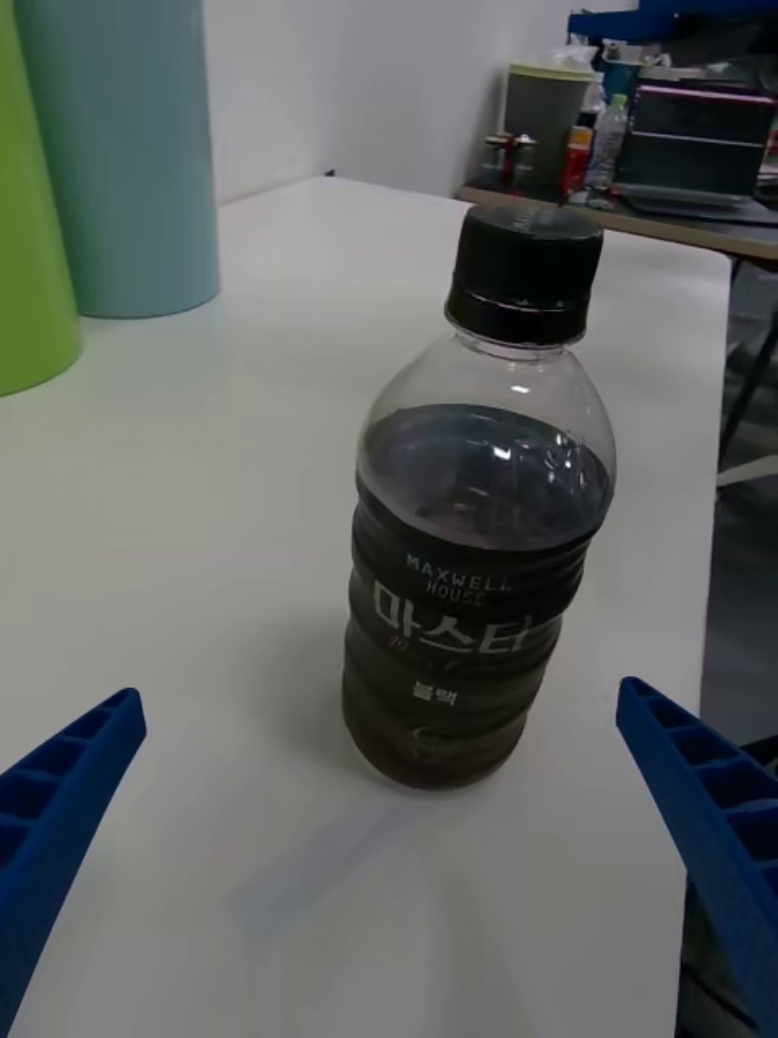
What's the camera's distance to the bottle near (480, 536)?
15 centimeters.
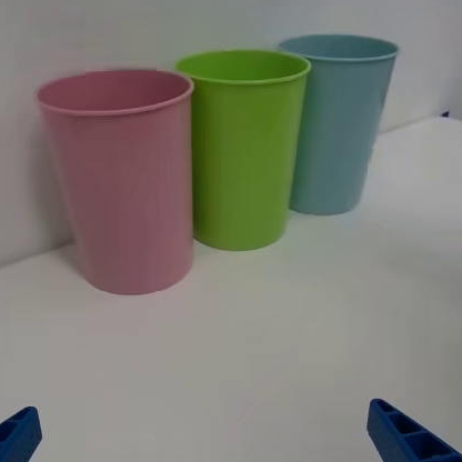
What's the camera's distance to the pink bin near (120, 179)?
44 centimeters.
